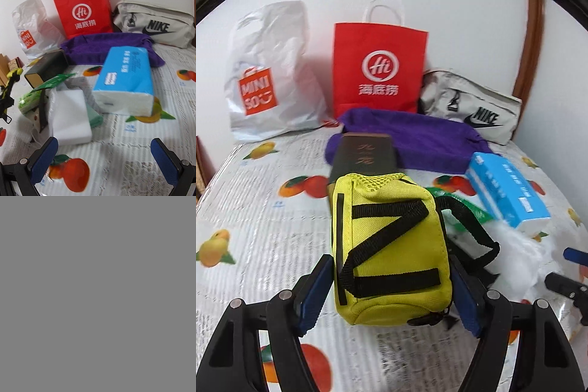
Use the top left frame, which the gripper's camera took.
closer one (the bright blue tissue pack at (x=125, y=77), the pale grey bag at (x=155, y=26)): The bright blue tissue pack.
further back: the white tablecloth at (x=191, y=96) or point (x=194, y=114): The white tablecloth at (x=191, y=96).
front-most of point (x=133, y=170), point (x=100, y=74): Point (x=133, y=170).
front-most of point (x=121, y=179), point (x=108, y=20): Point (x=121, y=179).
which farther point (x=39, y=71) or point (x=19, y=71): Point (x=39, y=71).
